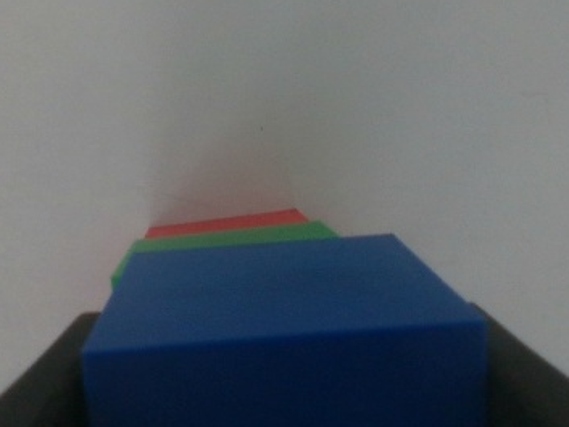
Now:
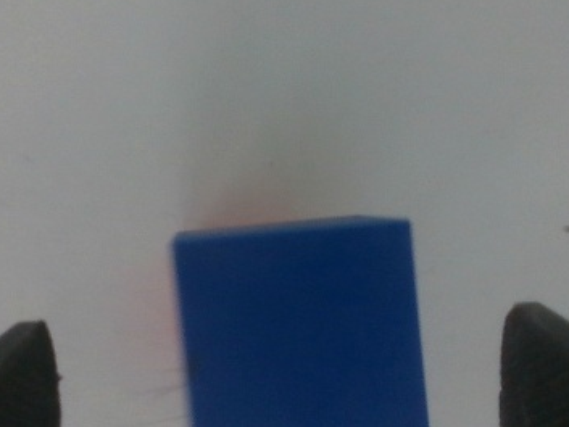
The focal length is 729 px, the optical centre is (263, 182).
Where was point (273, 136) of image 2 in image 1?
[265, 95]
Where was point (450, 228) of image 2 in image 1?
[477, 210]
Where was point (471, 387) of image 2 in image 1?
hidden
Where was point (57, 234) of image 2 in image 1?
[2, 210]
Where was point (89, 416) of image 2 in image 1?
hidden
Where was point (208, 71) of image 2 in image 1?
[188, 15]
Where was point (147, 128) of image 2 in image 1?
[112, 83]
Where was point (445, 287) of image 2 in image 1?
[469, 282]
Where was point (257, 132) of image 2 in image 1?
[246, 91]
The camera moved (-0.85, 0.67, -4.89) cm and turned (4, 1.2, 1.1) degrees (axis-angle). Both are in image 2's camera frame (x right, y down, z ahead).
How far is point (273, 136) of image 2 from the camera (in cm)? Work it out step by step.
In image 1: (265, 95)
Lens distortion: small
Without the rotation = (265, 95) rotated by (-4, -1.2, -1.1) degrees = (249, 146)
Disparity in x = 249 - 273 = -24 px
Pixels from centre = 249 - 263 = -14 px
Depth = (focal length × move right - pixels from centre × move ahead) / disparity = (729 × (-0.85) - (-14) × (-4.89)) / (-24) = (-619.65 - 68.46) / (-24) = -688.11 / (-24) = 28.7 cm
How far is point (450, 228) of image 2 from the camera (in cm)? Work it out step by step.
In image 1: (477, 210)
Lens distortion: small
Without the rotation = (477, 210) rotated by (-4, -1.2, -1.1) degrees = (463, 257)
Disparity in y = 257 - 228 = 29 px
Pixels from centre = 257 - 182 = 75 px
Depth = (focal length × move down - pixels from centre × move ahead) / disparity = (729 × 0.67 - 75 × (-4.89)) / 29 = (488.43 - (-366.75)) / 29 = 855.18 / 29 = 29.5 cm
